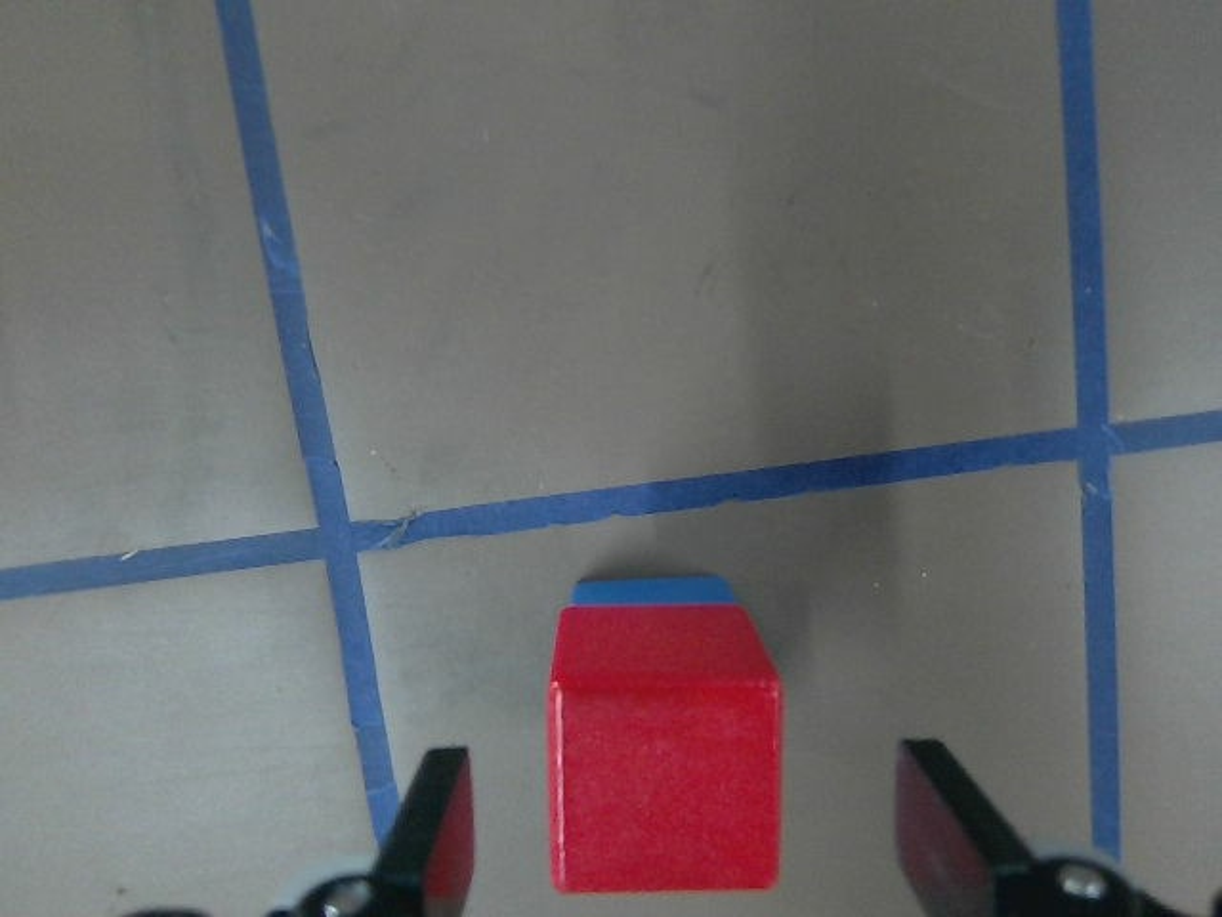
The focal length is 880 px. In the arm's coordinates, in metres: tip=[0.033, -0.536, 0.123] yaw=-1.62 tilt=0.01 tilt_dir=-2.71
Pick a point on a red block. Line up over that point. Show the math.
Red block: at (663, 705)
Spot straight below the gripper: (673, 728)
Error right in the image: about -0.002 m
Error up in the image: about 0.006 m
Image right, in the arm's axes = (cos(yaw), sin(yaw)) = (cos(-1.62), sin(-1.62)) = (-0.049, -0.999)
Image up, in the arm's axes = (-sin(yaw), cos(yaw)) = (0.999, -0.049)
Move = error right * image right + error up * image up = -0.002 * (-0.049, -0.999) + 0.006 * (0.999, -0.049) = (0.006, 0.002) m
New position = tip + move = (0.033, -0.536) + (0.006, 0.002) = (0.039, -0.534) m
Distance to move = sqrt(0.006^2 + 0.002^2) = 0.006 m
Lined up already (within 0.02 m)? 0.006 < 0.02, so yes
